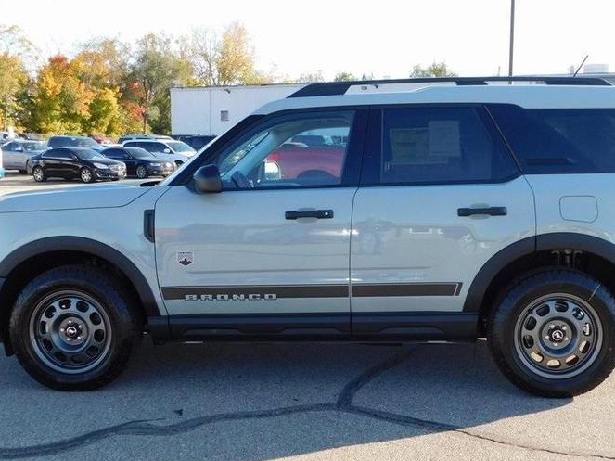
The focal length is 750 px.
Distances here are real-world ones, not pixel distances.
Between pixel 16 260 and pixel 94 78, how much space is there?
7414 centimetres

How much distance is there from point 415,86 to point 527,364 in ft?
6.56

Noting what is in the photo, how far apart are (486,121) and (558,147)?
1.60 feet

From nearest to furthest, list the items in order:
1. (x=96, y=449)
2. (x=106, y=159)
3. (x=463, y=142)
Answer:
(x=96, y=449) < (x=463, y=142) < (x=106, y=159)

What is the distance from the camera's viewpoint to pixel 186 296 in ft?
15.8

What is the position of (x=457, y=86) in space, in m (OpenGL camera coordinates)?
(1.00, 0.96, -4.97)

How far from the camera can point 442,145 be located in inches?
188

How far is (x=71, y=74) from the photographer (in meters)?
65.8

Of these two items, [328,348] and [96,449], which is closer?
[96,449]

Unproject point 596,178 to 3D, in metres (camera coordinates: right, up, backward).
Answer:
(1.81, 0.33, -4.63)

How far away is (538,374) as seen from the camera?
185 inches

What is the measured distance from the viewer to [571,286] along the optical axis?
460 cm

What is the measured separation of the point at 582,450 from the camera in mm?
3900

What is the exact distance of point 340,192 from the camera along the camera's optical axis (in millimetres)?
4719

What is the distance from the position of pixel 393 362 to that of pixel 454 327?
923 mm

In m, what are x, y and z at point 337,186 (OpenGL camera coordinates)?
(0.19, 0.28, -4.75)

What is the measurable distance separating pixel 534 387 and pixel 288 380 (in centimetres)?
164

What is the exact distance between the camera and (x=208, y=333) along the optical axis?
4833 millimetres

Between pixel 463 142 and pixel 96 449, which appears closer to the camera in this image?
pixel 96 449

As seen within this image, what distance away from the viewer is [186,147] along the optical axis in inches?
1297

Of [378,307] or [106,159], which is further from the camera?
[106,159]

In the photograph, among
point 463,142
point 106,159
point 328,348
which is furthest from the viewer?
point 106,159

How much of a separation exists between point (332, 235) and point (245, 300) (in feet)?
2.31
